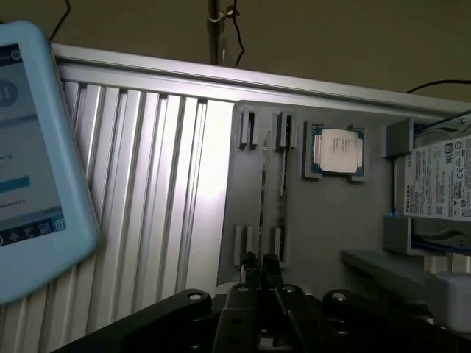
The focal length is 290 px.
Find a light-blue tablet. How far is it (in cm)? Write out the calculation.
Location: (33, 146)
Endpoints: (49, 46), (49, 282)
Size in pixels = 282 - 46 = 236 px
True size ~ 20.3 cm
Depth = focal length * true size / size in pixels = 290 * 20.3 / 236 = 24.9 cm
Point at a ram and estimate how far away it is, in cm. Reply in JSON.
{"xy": [263, 193], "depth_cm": 28.5}
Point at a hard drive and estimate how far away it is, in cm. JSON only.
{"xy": [441, 181], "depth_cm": 22.6}
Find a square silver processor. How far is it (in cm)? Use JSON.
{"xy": [339, 151], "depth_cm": 28.1}
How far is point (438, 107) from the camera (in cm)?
31.8
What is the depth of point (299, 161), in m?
0.290
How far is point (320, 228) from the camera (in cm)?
28.6
